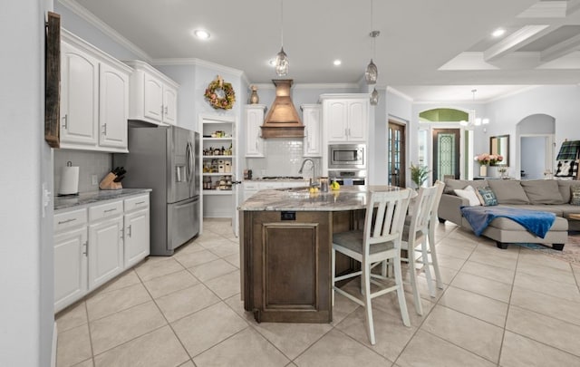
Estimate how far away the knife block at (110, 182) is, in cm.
314.1
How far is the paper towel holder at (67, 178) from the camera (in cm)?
252.9
